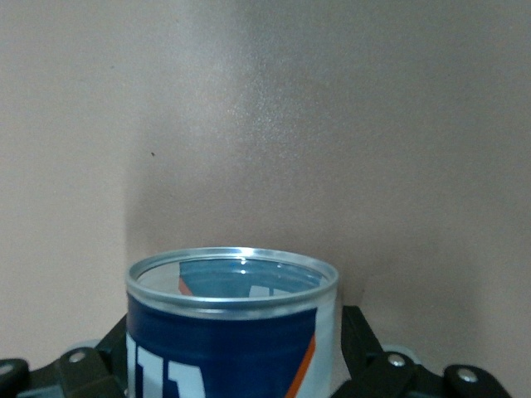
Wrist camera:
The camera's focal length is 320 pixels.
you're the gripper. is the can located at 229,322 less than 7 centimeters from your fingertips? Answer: No.
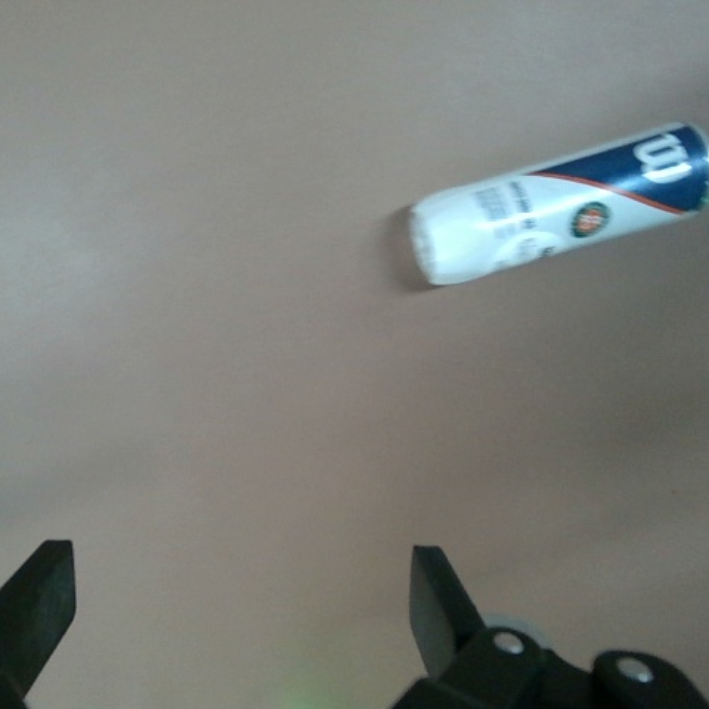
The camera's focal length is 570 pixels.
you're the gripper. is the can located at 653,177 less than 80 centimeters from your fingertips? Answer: Yes.
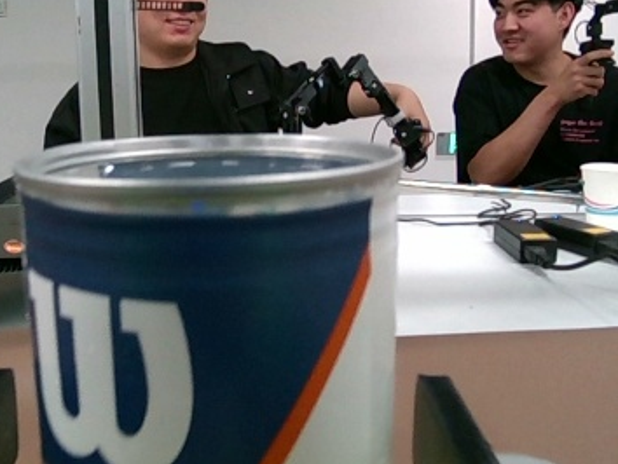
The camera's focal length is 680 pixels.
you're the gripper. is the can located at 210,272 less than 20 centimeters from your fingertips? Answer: Yes.
